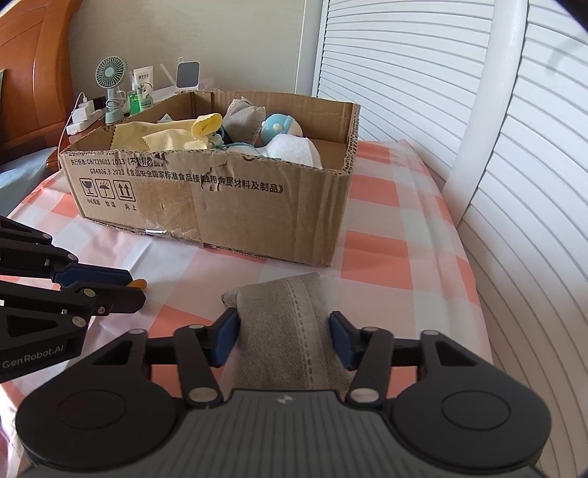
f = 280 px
Which would the camera see as farther away: the open box at <257, 206> or the fan at <110, 74>?
fan
Which object has the greater depth, the folded grey cloth at <283, 320> or the point at <125, 143>?
point at <125, 143>
Determine the distance from the open box at <257, 206> to the folded grey cloth at <283, 320>. Answer in inches. A rough figure will do. Leave out the unit.
3
Is the distance from the camera to the point at <210, 133> greater than the distance to the point at <131, 260>? Reply YES or NO.
YES
What distance is there between the fan at <110, 74> and the point at <346, 283> (inches)? A rough figure will do. Leave out the unit.
34
Hey, which is nearer the camera, the point at <241, 22> or the point at <346, 283>?
point at <346, 283>
what is distance of the point at <257, 74> to the camera
Answer in inches. A rough figure will do. Leave out the unit.
33
what is distance of the point at <288, 139> to the camera
Answer in inches. A rough figure will do. Leave out the unit.
11
